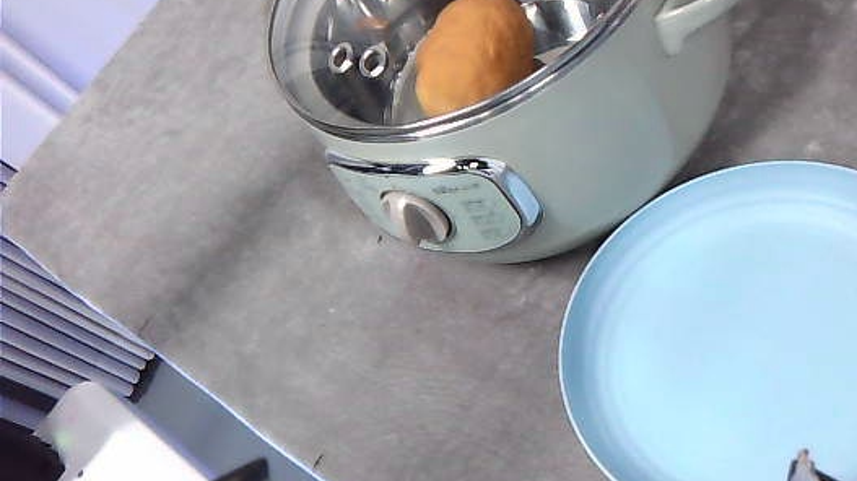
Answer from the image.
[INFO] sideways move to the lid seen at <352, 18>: Left by 111 mm.
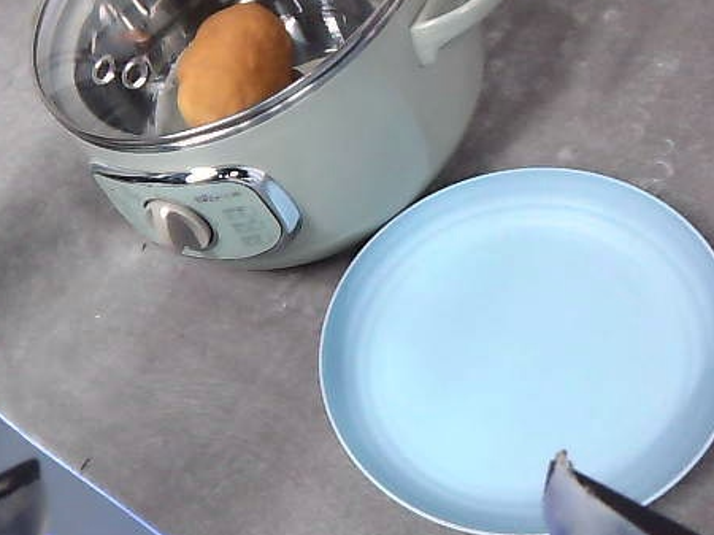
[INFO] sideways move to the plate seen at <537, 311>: Right by 127 mm.
